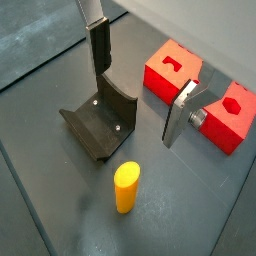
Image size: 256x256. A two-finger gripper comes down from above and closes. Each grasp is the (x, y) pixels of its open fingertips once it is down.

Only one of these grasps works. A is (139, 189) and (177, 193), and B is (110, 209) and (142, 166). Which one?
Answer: B

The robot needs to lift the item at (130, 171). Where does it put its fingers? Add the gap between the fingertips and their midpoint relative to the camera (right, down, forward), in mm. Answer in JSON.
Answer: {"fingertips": [[108, 184], [145, 187]], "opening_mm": 53, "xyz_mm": [2, 61, 220]}

